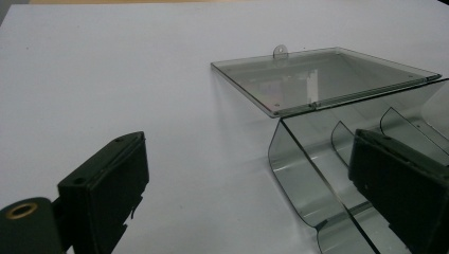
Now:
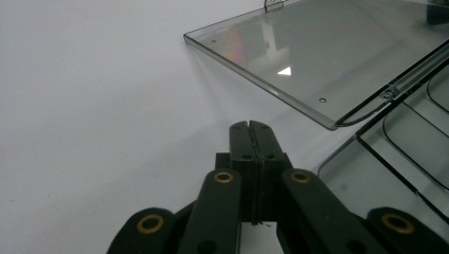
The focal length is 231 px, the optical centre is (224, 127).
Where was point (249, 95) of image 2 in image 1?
[241, 104]
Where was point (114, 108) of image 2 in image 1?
[155, 94]
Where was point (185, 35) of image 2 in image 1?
[212, 63]
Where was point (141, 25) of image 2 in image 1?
[185, 54]
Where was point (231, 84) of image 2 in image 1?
[232, 95]
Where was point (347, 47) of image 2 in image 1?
[328, 89]
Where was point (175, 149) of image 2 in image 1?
[183, 122]
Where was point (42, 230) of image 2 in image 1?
[101, 142]
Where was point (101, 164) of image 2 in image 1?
[139, 120]
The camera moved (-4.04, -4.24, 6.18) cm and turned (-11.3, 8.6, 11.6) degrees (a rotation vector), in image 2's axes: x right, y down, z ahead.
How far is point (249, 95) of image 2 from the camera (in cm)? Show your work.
Same point in image 1: (241, 104)
Lens distortion: small
Corrected for the turn = (241, 104) rotated by (11.3, -8.6, -11.6) degrees = (196, 57)
Disparity in x = 196 − 249 = -53 px
Pixels from centre = 196 − 224 = -28 px
Depth = (focal length × move right − pixels from centre × move ahead) / disparity = (231 × (-4.04) − (-28) × 6.18) / (-53) = (-933.24 − (-173.04)) / (-53) = -760.2 / (-53) = 14.3 cm
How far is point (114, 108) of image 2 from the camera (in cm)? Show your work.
Same point in image 1: (155, 94)
Lens distortion: small
Corrected for the turn = (155, 94) rotated by (11.3, -8.6, -11.6) degrees = (100, 62)
Disparity in y = 62 − 108 = -46 px
Pixels from centre = 62 − 127 = -65 px
Depth = (focal length × move down − pixels from centre × move ahead) / disparity = (231 × (-4.24) − (-65) × 6.18) / (-46) = (-979.44 − (-401.7)) / (-46) = -577.74 / (-46) = 12.6 cm
